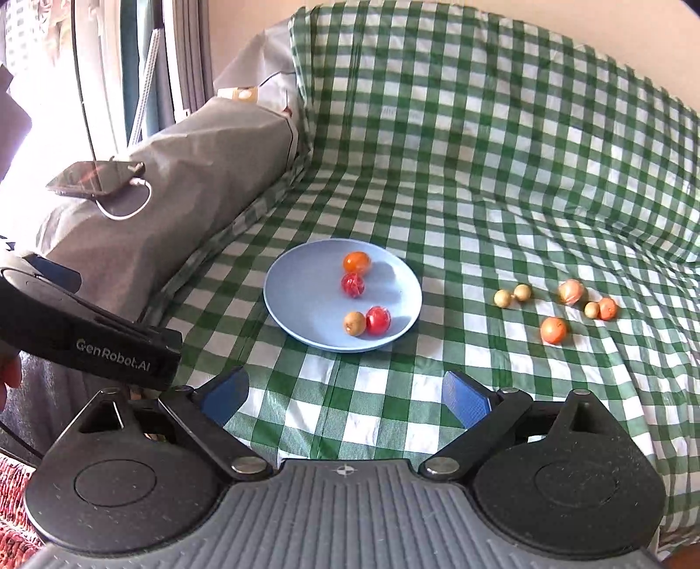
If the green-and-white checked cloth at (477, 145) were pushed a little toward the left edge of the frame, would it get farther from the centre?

no

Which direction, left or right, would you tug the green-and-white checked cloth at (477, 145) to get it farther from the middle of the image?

right

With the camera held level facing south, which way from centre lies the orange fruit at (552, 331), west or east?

west

